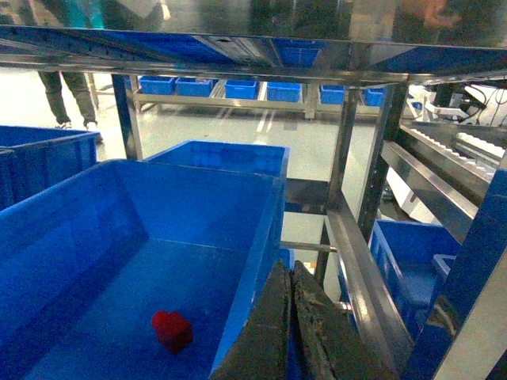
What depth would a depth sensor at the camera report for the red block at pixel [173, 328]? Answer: 40.3 centimetres
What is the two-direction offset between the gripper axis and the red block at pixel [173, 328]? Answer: 12.1 centimetres left; 27.7 centimetres down
